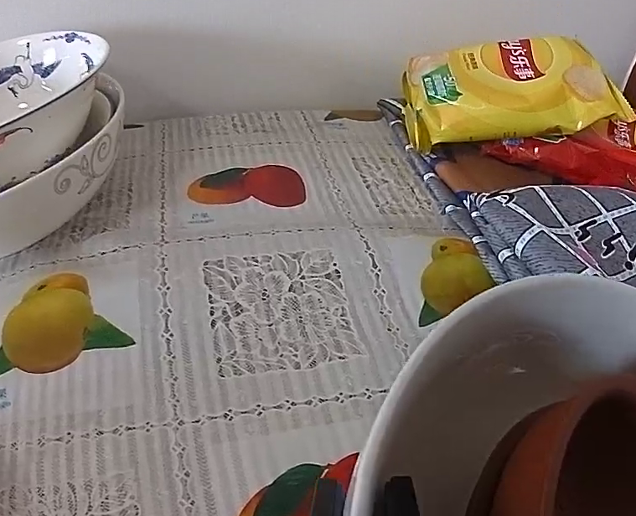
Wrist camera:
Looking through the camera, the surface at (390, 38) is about 458 millimetres away.
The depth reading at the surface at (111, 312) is 267 millimetres.
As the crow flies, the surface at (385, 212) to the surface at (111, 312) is 195 millimetres.
